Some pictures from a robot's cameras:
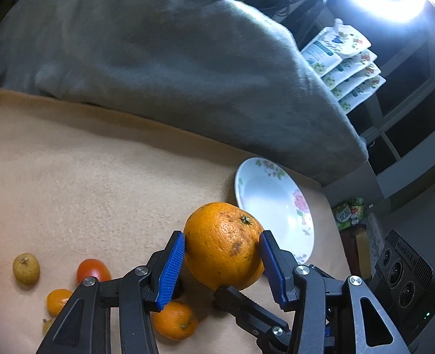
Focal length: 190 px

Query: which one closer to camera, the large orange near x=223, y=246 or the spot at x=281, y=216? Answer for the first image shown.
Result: large orange near x=223, y=246
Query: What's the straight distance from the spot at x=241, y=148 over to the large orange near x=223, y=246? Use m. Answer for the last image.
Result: 0.209
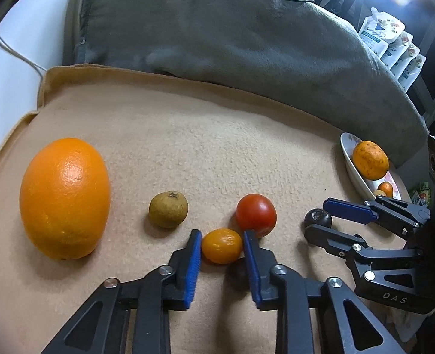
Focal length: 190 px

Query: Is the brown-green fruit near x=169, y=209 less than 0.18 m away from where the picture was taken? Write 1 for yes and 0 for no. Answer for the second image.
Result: 1
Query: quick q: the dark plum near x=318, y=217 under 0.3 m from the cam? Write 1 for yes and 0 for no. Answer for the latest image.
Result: 1
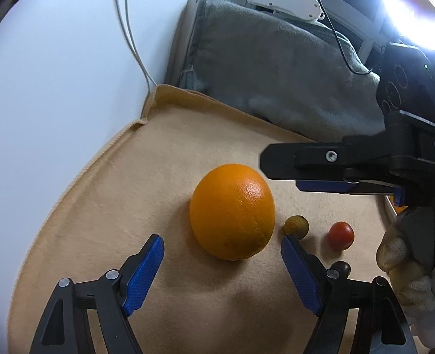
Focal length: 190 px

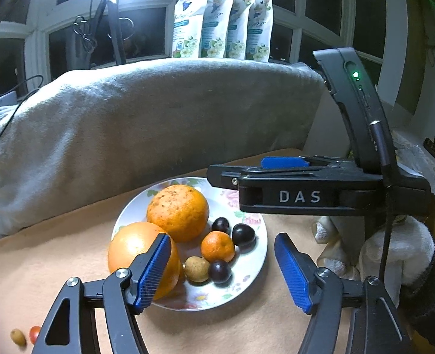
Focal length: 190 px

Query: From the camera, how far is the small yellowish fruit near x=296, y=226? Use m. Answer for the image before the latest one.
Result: 0.153
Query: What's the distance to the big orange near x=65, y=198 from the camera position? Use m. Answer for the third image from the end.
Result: 0.065
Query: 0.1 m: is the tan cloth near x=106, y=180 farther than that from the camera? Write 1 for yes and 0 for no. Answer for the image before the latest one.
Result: 1
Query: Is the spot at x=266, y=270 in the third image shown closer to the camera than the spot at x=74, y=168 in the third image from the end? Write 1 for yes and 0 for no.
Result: 0
